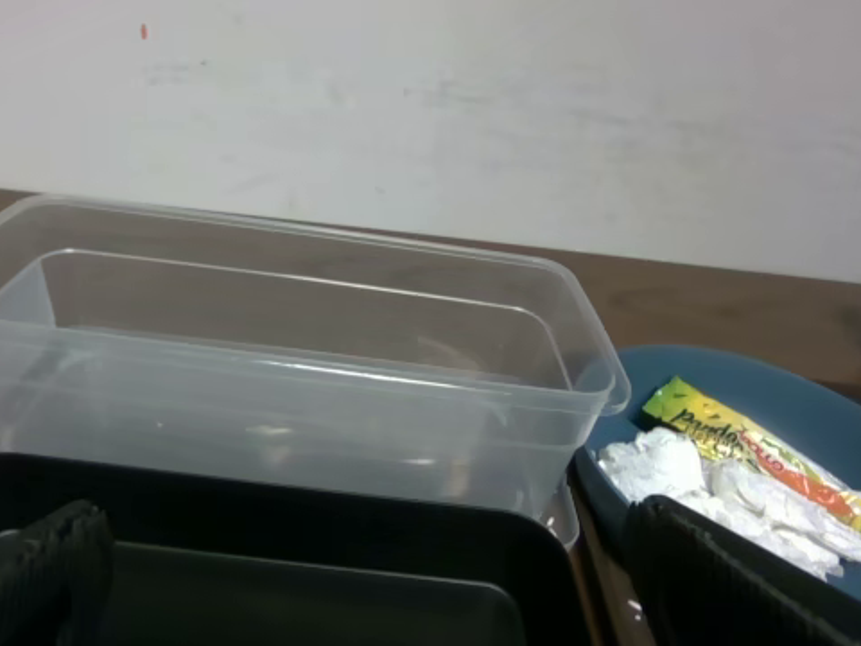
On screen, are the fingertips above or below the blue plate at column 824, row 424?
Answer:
Below
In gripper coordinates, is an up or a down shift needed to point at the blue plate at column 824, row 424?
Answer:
Down
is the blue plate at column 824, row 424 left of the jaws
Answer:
No
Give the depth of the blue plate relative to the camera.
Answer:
0.349m
